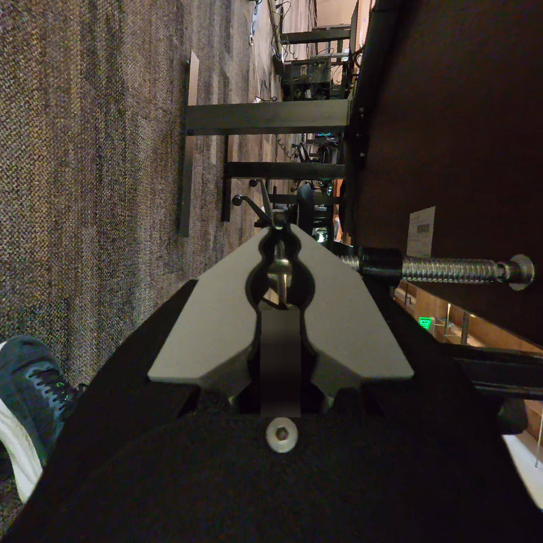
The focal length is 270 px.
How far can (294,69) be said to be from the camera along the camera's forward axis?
265.7 centimetres

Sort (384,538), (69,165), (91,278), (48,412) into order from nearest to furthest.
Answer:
(384,538) → (48,412) → (69,165) → (91,278)

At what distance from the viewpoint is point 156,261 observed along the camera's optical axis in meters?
0.940

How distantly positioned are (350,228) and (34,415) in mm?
933

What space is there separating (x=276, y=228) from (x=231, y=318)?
2.78 inches

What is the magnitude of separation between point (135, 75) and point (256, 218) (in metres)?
1.433

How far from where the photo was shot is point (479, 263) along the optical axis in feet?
0.436

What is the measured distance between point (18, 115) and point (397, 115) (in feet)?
2.231

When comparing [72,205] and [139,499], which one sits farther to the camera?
[72,205]

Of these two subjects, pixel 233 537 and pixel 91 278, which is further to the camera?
pixel 91 278

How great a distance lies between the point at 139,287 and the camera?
2.869 ft

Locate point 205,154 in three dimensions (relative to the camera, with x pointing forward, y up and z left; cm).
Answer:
(121.6, 55.2, 30.5)

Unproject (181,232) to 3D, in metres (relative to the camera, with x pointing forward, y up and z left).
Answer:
(1.044, 0.159, 0.348)

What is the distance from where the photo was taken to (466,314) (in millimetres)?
4331

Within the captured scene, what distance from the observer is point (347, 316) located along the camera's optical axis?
0.080 metres

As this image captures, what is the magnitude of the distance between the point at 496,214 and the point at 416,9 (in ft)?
1.203

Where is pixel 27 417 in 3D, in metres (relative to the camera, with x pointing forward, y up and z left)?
(0.486, -0.244, 0.413)

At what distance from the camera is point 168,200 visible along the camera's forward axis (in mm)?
972

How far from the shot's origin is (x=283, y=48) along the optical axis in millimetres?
2536

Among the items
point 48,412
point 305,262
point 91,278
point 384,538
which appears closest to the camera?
point 384,538

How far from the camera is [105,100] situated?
67.0 cm

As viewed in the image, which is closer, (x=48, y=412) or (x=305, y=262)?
(x=305, y=262)

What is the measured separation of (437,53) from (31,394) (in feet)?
2.524
